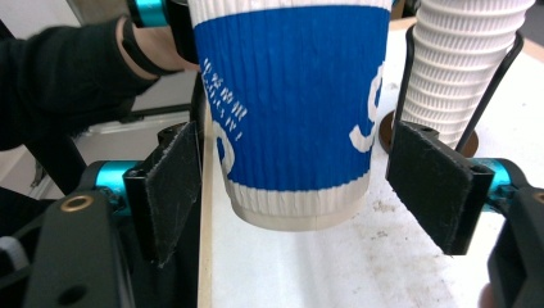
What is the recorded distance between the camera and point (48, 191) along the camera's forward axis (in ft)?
4.721

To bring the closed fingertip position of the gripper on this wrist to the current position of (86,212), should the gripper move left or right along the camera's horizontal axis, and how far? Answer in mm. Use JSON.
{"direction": "left", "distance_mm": 52}

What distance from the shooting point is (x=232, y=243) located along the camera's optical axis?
272mm

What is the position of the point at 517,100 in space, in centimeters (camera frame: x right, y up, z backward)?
(32.6, 7.0, -36.8)

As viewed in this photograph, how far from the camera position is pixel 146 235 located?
79 millimetres

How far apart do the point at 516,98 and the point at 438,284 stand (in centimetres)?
30.3

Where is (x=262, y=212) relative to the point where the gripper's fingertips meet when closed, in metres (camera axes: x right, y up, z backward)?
(-0.013, -0.016, 0.004)

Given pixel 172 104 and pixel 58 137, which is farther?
pixel 172 104

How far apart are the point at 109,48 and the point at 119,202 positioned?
24.7cm

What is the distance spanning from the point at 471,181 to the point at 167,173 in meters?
0.086

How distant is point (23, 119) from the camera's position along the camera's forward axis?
1.074 feet

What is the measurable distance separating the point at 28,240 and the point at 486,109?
457 mm

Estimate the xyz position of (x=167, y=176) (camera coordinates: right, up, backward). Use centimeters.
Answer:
(-3.2, -0.7, -8.5)

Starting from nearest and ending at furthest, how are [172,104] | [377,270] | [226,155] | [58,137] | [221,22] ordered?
1. [221,22]
2. [226,155]
3. [377,270]
4. [58,137]
5. [172,104]

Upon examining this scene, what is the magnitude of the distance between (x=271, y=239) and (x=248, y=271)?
3.7cm

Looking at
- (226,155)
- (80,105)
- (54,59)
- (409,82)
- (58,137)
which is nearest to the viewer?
(226,155)

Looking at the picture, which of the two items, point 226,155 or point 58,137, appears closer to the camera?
point 226,155

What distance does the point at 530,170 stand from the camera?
29.0 centimetres

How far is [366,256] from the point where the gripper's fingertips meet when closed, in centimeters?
17.7

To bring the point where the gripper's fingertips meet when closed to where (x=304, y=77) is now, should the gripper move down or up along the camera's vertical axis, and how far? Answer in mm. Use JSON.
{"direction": "up", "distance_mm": 31}

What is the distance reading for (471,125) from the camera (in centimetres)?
26.3

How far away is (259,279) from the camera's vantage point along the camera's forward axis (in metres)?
0.245

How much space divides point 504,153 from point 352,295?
242mm

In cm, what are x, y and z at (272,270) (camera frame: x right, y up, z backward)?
(0.0, -10.5, -25.0)

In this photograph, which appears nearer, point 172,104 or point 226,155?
point 226,155

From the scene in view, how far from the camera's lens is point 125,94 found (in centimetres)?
31.1

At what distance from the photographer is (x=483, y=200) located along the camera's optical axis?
0.246 feet
